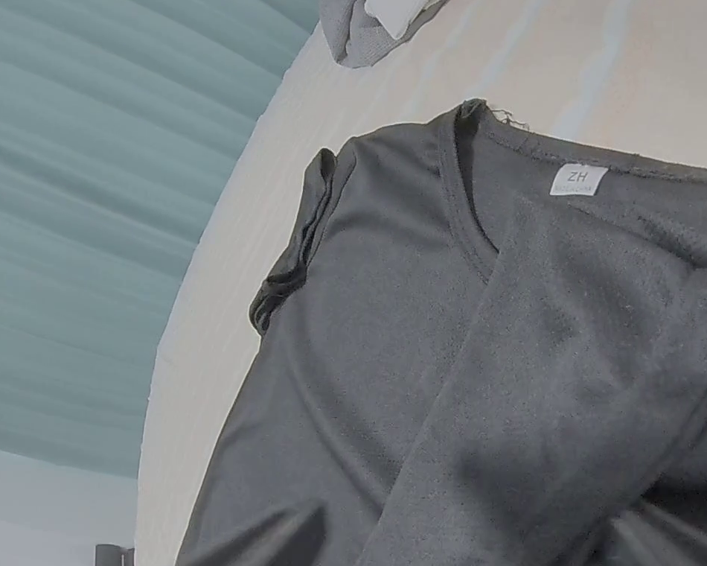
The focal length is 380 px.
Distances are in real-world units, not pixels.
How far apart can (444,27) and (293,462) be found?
13.68 inches

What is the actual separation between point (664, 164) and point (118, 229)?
73.97 inches

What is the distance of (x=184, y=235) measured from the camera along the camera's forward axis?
67.03 inches

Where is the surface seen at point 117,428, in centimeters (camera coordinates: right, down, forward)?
(-142.1, 81.6, 208.9)

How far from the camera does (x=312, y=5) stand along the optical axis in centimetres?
138.1

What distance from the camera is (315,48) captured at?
838 mm

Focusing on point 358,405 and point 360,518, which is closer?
point 360,518

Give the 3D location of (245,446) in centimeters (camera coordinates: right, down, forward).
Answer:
(-9.4, 13.4, 31.2)

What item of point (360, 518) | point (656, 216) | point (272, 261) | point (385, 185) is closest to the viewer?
point (656, 216)

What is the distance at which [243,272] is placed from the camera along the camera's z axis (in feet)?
1.74

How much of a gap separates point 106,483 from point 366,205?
9.466 feet

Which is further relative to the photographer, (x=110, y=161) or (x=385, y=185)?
(x=110, y=161)

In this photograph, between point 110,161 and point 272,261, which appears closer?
point 272,261

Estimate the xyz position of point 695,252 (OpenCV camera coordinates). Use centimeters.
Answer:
(8.7, -0.9, 7.5)

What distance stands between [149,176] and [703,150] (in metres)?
1.78

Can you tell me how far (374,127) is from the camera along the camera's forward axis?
313 millimetres

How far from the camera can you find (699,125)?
8.9 centimetres

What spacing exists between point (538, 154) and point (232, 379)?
37.5cm

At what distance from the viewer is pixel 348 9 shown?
0.39 metres

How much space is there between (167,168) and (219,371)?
1352mm

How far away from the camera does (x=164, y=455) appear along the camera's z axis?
0.70 metres

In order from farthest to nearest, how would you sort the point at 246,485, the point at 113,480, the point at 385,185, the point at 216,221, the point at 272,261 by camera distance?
the point at 113,480 → the point at 216,221 → the point at 272,261 → the point at 246,485 → the point at 385,185

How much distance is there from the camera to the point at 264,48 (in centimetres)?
142.1
